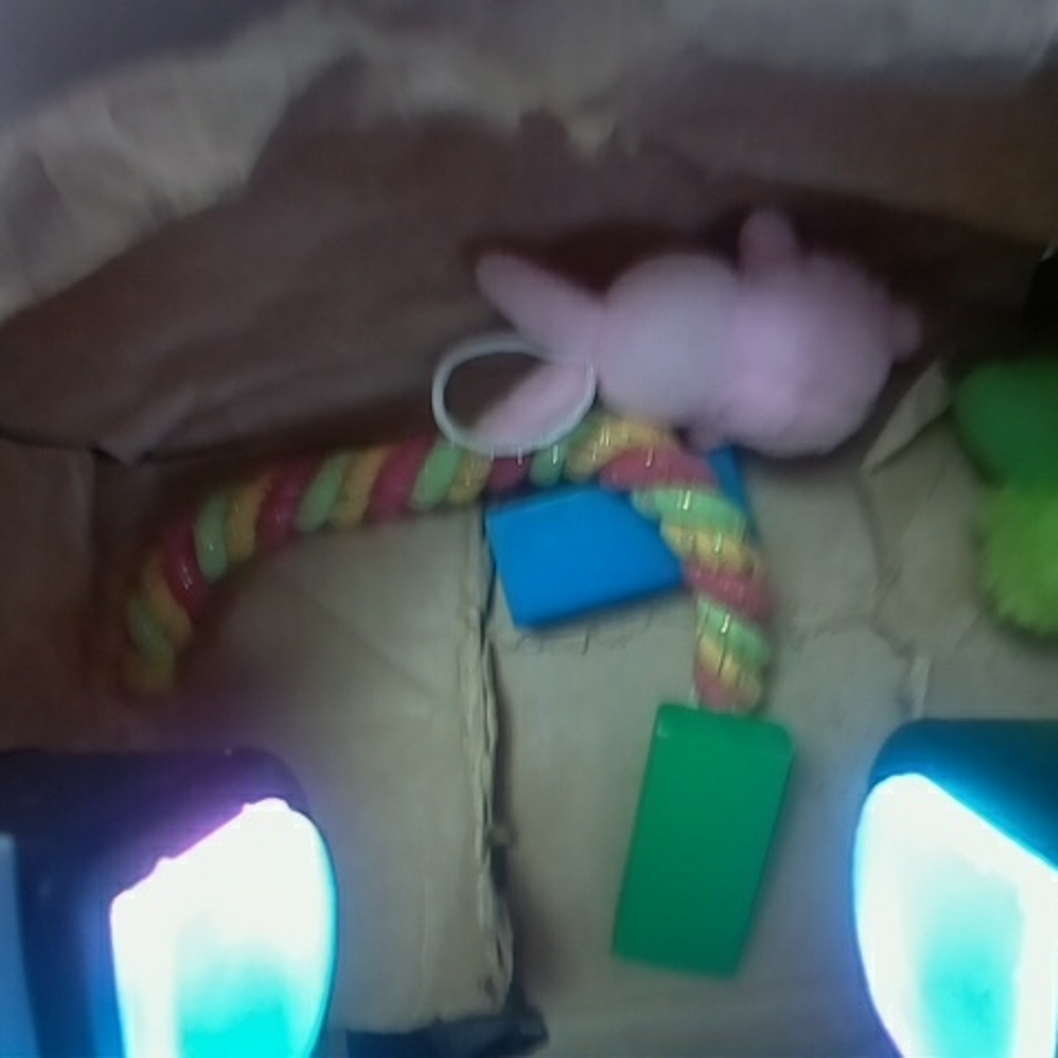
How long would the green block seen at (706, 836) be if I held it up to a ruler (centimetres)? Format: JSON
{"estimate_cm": 6.1}
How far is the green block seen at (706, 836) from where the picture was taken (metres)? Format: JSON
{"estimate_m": 0.163}
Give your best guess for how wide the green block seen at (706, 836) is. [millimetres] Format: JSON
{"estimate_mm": 31}
